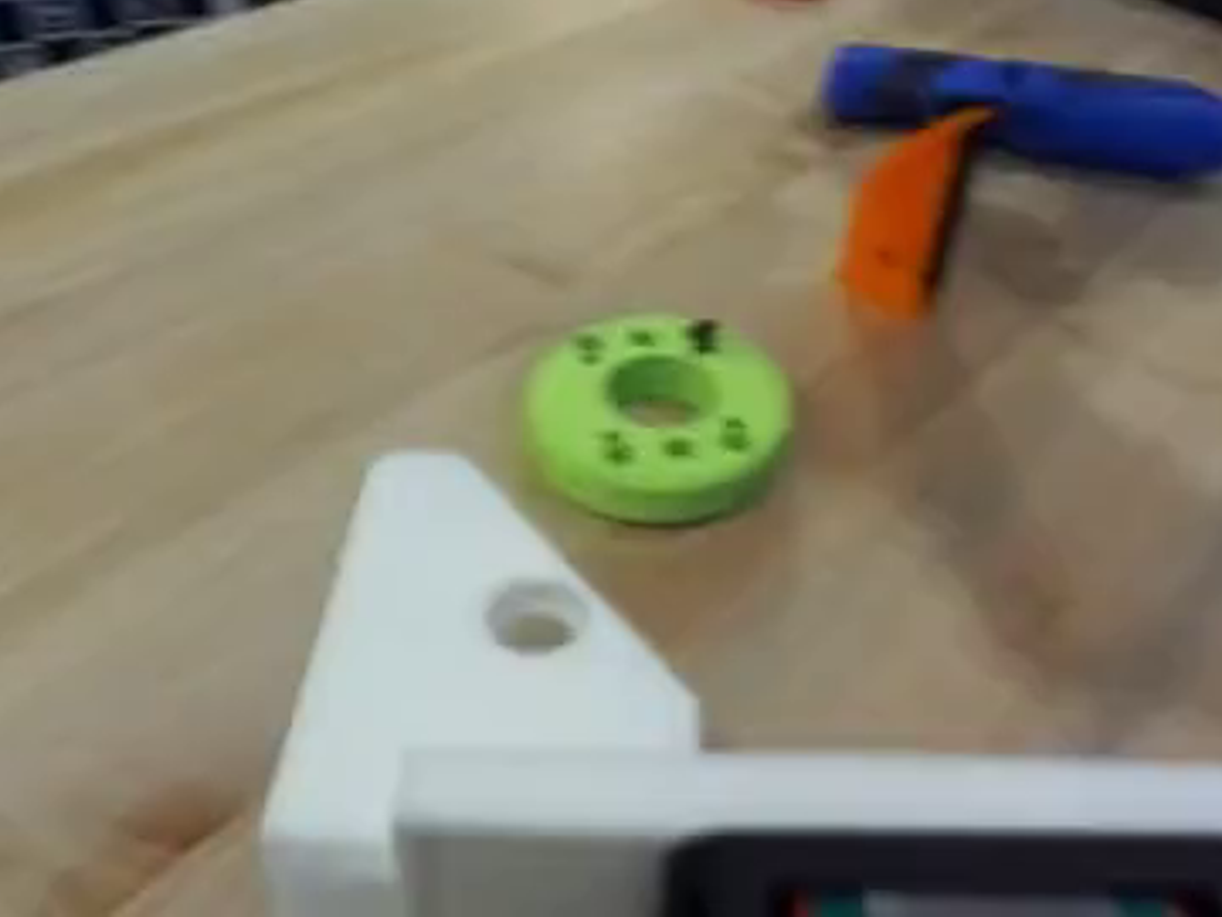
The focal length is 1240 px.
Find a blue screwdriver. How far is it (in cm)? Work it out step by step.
Location: (1125, 123)
Edge pixels: (1051, 160), (1064, 69)
Apparent size = sqrt((1064 - 1051)**2 + (160 - 69)**2) = 92 px
Real size ~ 4.3 cm
Depth = focal length * real size / apparent size = 1240 * 4.3 / 92 = 58.0 cm
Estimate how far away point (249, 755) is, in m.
0.316
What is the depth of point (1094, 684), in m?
0.357
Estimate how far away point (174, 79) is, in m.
0.603
